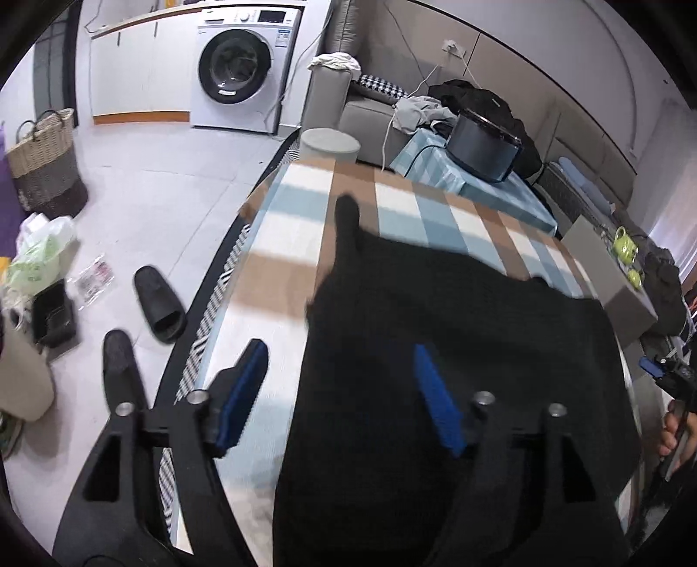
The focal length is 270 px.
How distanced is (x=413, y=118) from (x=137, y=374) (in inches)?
62.01

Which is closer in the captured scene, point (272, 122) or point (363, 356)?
point (363, 356)

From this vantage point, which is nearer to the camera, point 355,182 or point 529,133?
point 355,182

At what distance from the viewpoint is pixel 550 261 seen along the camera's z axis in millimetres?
451

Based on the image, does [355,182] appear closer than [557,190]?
Yes

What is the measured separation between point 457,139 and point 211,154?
1340mm

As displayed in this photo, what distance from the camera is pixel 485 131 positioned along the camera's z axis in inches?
28.39

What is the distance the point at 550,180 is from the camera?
176.8cm

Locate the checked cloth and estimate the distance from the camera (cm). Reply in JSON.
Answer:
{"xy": [287, 227], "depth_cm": 31.0}

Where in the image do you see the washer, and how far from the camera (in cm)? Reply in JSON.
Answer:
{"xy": [244, 65], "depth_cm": 130.9}

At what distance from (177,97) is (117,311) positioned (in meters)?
1.850

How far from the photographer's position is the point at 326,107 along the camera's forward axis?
4.042 ft

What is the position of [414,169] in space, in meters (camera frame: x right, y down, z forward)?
(0.353, -0.486, 1.142)

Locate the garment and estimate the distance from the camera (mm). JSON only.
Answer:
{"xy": [457, 340], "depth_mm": 227}

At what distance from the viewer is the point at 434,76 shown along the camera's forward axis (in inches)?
67.76

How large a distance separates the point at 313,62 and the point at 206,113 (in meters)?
0.949

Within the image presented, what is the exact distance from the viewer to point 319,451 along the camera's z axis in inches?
5.30

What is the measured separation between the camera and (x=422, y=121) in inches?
47.83

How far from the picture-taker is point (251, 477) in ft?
0.461

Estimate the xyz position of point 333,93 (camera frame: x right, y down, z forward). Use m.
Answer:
(-0.018, -0.946, 1.173)
